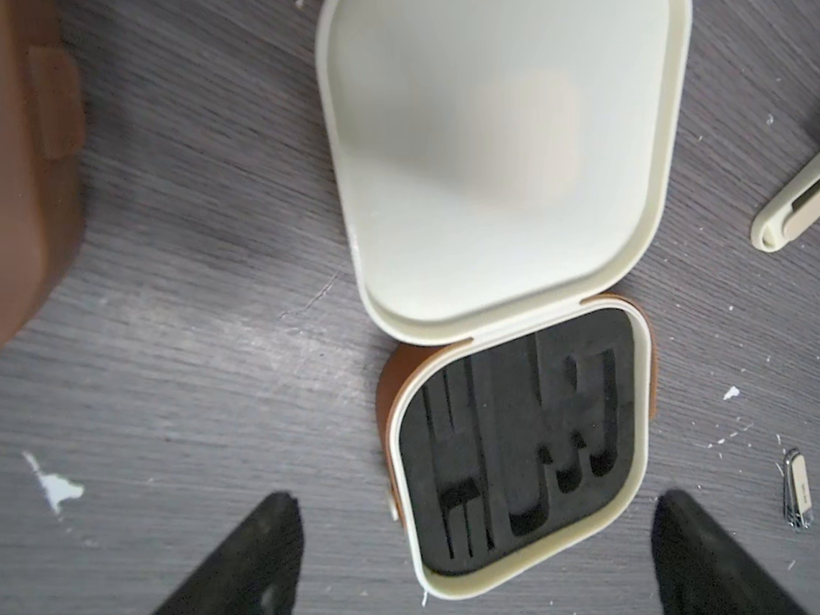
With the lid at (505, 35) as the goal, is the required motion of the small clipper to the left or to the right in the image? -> Left
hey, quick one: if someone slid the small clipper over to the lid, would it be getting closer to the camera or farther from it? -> Closer
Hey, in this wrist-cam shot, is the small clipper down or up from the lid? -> Down
